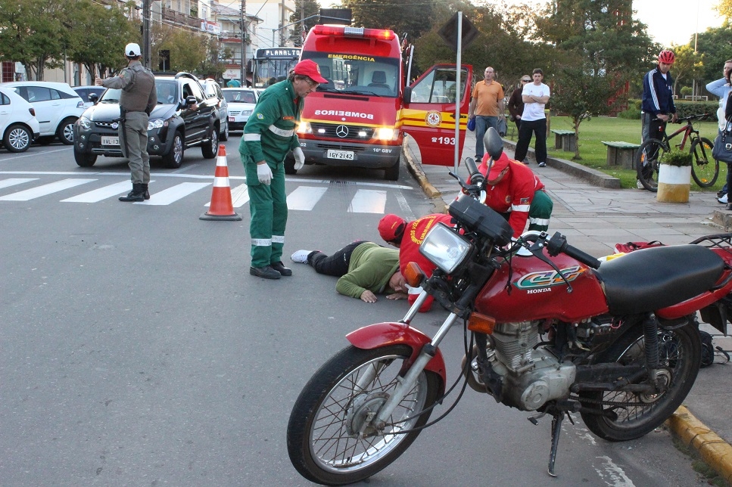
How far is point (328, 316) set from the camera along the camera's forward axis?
21.0 feet

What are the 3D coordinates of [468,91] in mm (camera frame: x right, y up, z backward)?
(1981, 2957, -15602)

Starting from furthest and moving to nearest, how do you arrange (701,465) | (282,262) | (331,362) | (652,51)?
(652,51) → (282,262) → (701,465) → (331,362)

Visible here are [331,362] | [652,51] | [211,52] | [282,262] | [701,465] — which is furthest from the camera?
[211,52]

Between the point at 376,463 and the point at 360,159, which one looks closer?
the point at 376,463

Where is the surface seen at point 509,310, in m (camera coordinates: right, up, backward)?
(0.63, -0.29, -3.50)

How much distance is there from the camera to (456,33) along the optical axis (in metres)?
14.5

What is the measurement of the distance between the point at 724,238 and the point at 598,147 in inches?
719

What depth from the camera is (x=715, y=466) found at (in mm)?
3990

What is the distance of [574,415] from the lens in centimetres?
478

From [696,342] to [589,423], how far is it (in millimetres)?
726

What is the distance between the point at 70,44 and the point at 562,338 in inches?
1380

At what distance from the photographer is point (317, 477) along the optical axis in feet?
11.9

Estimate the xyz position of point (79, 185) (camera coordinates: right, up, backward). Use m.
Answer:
(-4.71, 0.95, -13.23)

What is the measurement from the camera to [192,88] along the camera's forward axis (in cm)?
1783

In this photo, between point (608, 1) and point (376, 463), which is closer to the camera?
point (376, 463)

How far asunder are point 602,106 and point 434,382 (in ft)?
47.9

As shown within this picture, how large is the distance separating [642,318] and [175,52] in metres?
55.4

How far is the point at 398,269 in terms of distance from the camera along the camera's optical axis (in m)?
6.87

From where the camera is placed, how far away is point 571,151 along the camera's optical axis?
20.6 meters

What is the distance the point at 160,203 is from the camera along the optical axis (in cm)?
1158

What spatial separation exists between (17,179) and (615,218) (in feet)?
32.6

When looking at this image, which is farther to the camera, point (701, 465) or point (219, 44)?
point (219, 44)
